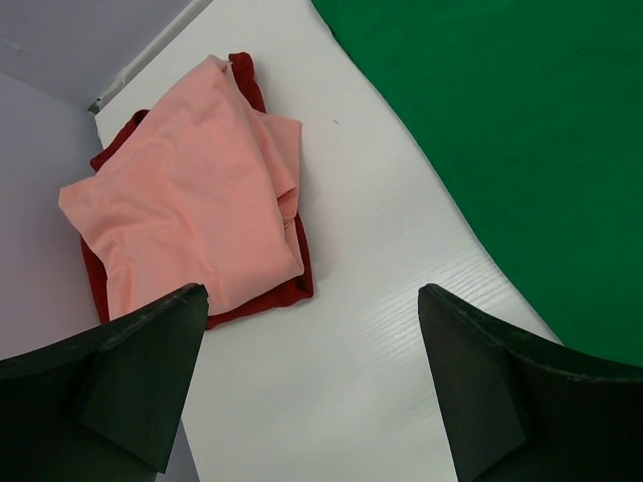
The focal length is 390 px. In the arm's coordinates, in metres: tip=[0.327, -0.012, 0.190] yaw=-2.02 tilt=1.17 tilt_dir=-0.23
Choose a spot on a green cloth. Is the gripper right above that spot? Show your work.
Green cloth: at (516, 94)
Where the gripper would land: (421, 313)
Offset right in the image ≈ 0.084 m
Offset up in the image ≈ 0.162 m
Image right, in the arm's axes = (cos(yaw), sin(yaw)) = (cos(-2.02), sin(-2.02)) = (-0.434, -0.901)
Image up, in the arm's axes = (-sin(yaw), cos(yaw)) = (0.901, -0.434)
Move = offset right × image right + offset up × image up = 0.084 × (-0.434, -0.901) + 0.162 × (0.901, -0.434) = (0.110, -0.146) m
Goal = tip + move = (0.327, -0.012) + (0.110, -0.146) = (0.437, -0.158) m
Distance to move = √(0.110² + (-0.146)²) = 0.183 m
Lined up (within 0.02 m)? 0.183 ≥ 0.02, so no
